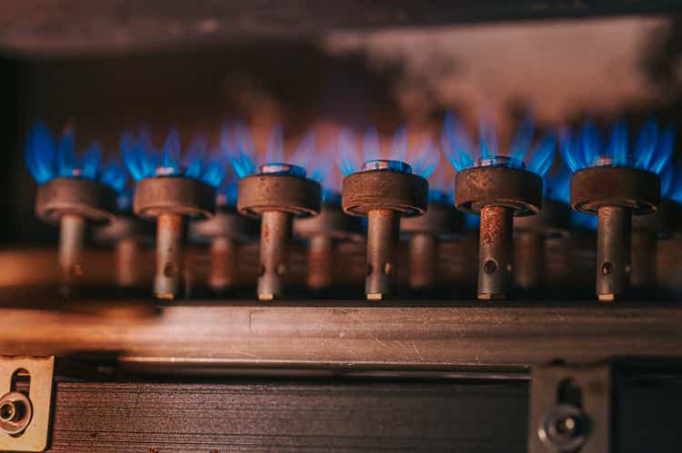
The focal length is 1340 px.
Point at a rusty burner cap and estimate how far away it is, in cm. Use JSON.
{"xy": [615, 189], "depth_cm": 40.1}
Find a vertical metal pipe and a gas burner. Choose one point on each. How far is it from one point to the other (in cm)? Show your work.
Vertical metal pipe: at (613, 251), depth ≈ 40.7 cm
Gas burner: at (496, 193), depth ≈ 40.5 cm
Gap in the image plane ≈ 4.0 cm
Depth gap = 40.7 − 40.5 = 0.2 cm
Straight-line distance = √(gap in the image plane² + depth gap²) = √(4.0² + 0.2²) = 4.0 cm
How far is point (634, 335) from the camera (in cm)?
37.8
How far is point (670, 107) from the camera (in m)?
0.581
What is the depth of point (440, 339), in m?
0.390
